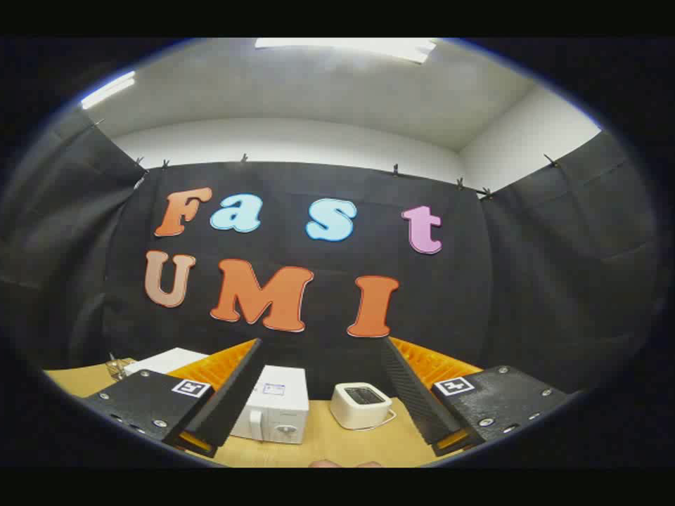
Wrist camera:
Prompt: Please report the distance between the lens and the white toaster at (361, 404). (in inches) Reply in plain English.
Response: The range from the camera to the white toaster at (361, 404) is 20.8 in.

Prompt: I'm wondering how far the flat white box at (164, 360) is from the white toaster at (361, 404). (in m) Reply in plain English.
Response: From the white toaster at (361, 404) to the flat white box at (164, 360) it is 0.597 m.

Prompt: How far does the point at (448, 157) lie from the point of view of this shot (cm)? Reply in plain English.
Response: From the viewpoint of this photo, the point at (448, 157) is 183.0 cm away.

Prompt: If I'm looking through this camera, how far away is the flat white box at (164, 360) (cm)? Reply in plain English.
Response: In camera coordinates, the flat white box at (164, 360) has a depth of 44.9 cm.

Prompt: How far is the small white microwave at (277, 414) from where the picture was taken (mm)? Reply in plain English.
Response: The range from the camera to the small white microwave at (277, 414) is 323 mm.

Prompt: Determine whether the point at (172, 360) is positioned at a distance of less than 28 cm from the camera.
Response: no

